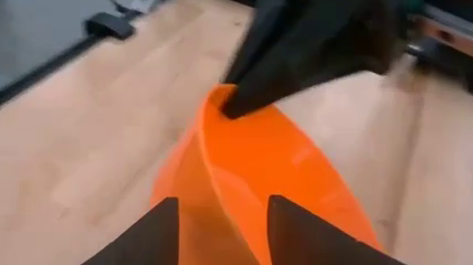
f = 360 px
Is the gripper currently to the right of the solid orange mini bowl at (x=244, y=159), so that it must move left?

No

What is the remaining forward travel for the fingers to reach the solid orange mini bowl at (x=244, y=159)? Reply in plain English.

The axial distance from the jaws to the solid orange mini bowl at (x=244, y=159) is 0.075 m.

